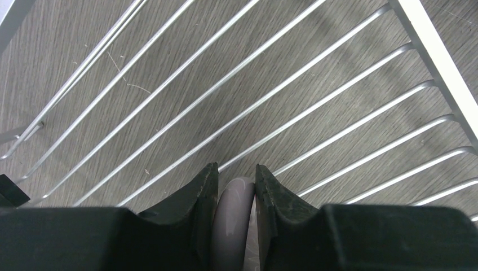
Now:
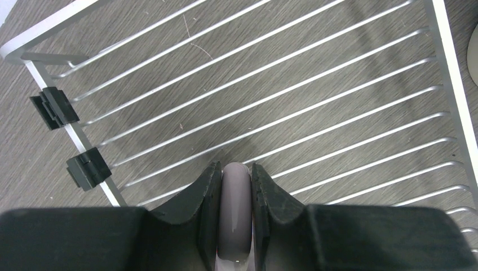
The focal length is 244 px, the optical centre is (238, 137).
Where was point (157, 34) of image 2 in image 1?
[92, 83]
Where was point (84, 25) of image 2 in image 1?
[27, 90]
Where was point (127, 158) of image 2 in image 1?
hidden
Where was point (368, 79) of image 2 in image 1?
[344, 77]
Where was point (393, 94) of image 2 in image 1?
[384, 89]
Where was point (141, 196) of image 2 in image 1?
hidden
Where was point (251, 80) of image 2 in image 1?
[201, 109]
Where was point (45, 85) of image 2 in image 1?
out of view
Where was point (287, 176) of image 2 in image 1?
hidden
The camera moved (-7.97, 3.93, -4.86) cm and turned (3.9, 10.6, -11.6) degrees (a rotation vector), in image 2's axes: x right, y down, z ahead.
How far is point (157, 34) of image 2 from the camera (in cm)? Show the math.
Match in image 1: (92, 83)
Lens distortion: small
Without the rotation = (92, 83) rotated by (-3.9, -10.6, 11.6) degrees = (41, 58)
Parallax in x = 41 - 157 = -116 px
Pixels from centre = 41 - 238 = -197 px
Depth = (focal length * move right - pixels from centre * move ahead) / parallax = (244 * (-7.97) - (-197) * (-4.86)) / (-116) = (-1944.68 - 957.42) / (-116) = -2902.1 / (-116) = 25.0 cm
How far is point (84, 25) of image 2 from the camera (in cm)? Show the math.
Match in image 1: (27, 90)
Lens distortion: small
Without the rotation = (27, 90) rotated by (-3.9, -10.6, 11.6) degrees = (-46, 45)
Parallax in x = -46 - 84 = -130 px
Pixels from centre = -46 - 238 = -284 px
Depth = (focal length * move right - pixels from centre * move ahead) / parallax = (244 * (-7.97) - (-284) * (-4.86)) / (-130) = (-1944.68 - 1380.24) / (-130) = -3324.92 / (-130) = 25.6 cm
